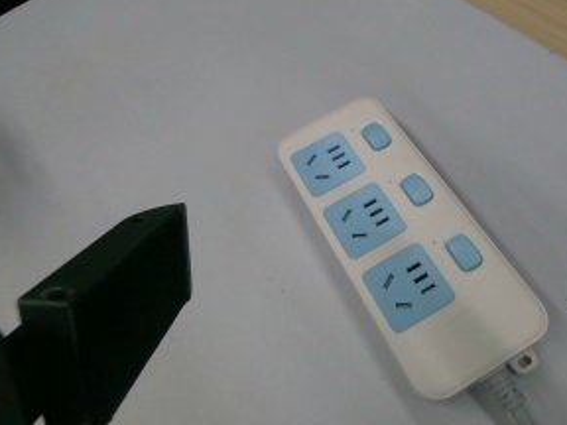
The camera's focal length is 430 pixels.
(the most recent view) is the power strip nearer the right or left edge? right
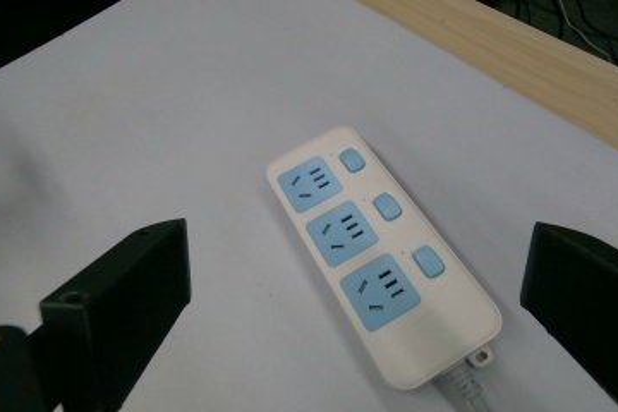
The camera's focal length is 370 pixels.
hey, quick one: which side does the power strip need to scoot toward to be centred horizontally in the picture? left
